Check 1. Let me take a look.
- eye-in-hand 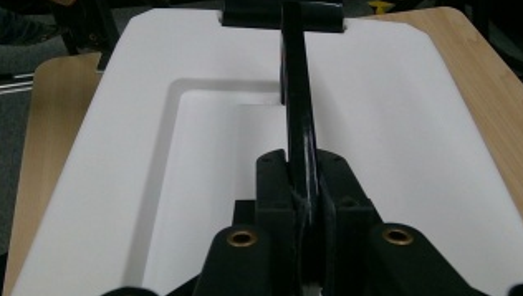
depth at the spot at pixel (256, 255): 7 cm
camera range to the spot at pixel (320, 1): 21 cm
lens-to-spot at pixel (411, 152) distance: 20 cm
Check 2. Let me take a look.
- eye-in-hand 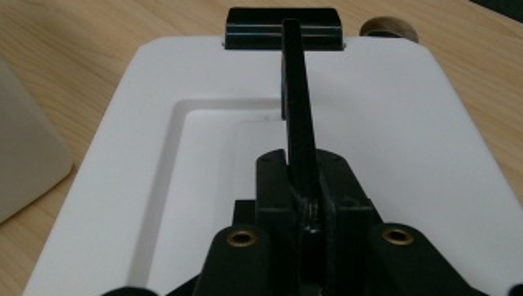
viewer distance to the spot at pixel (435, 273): 6 cm
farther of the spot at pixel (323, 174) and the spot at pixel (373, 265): the spot at pixel (323, 174)
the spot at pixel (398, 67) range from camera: 22 cm
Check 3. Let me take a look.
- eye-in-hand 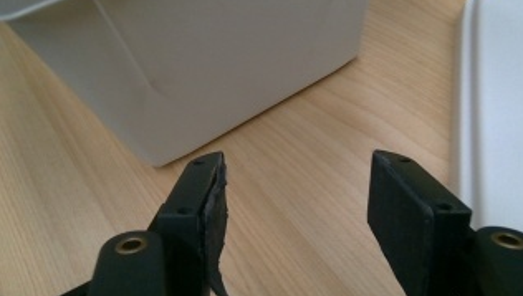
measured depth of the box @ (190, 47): 16 cm
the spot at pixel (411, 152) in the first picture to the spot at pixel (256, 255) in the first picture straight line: 15 cm
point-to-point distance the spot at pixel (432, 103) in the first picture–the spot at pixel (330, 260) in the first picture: 17 cm
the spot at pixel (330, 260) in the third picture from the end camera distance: 8 cm
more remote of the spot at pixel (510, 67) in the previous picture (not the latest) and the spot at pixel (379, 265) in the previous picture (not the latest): the spot at pixel (510, 67) in the previous picture (not the latest)
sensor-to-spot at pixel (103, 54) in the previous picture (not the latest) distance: 31 cm
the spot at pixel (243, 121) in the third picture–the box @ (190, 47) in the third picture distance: 7 cm
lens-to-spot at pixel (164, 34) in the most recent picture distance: 14 cm
